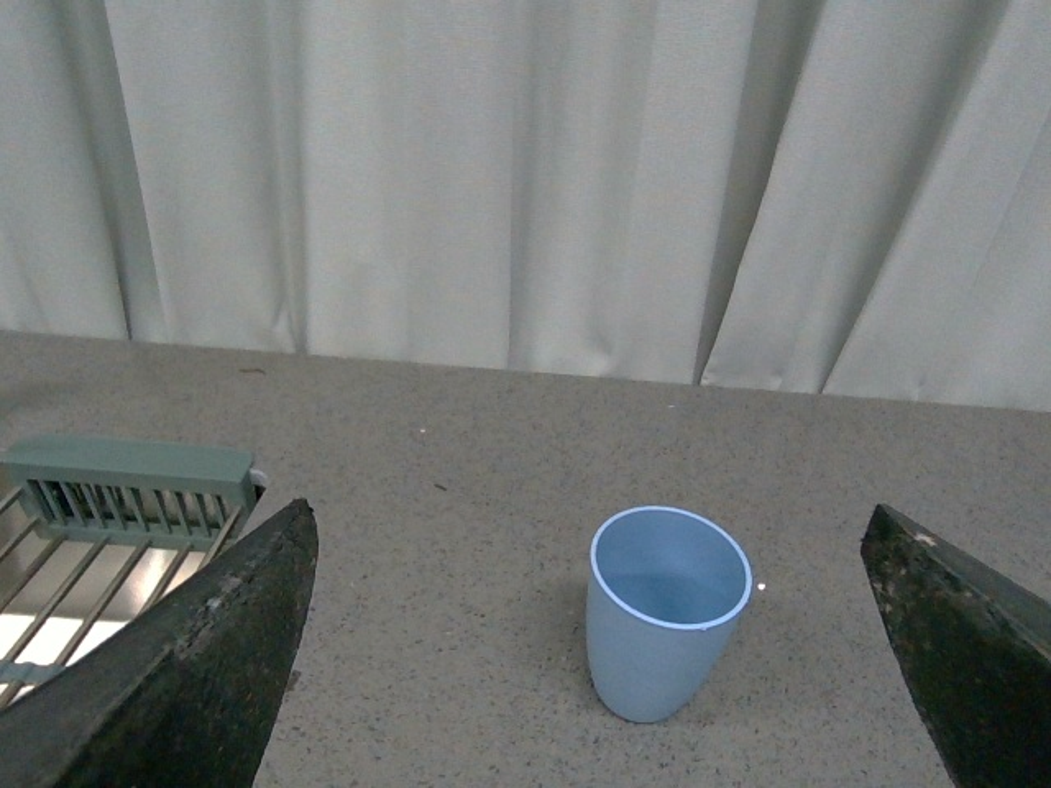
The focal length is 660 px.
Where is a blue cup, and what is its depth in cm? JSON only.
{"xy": [669, 590], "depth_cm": 37.8}
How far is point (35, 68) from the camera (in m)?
0.529
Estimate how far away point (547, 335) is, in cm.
64.8
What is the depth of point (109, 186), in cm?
59.9
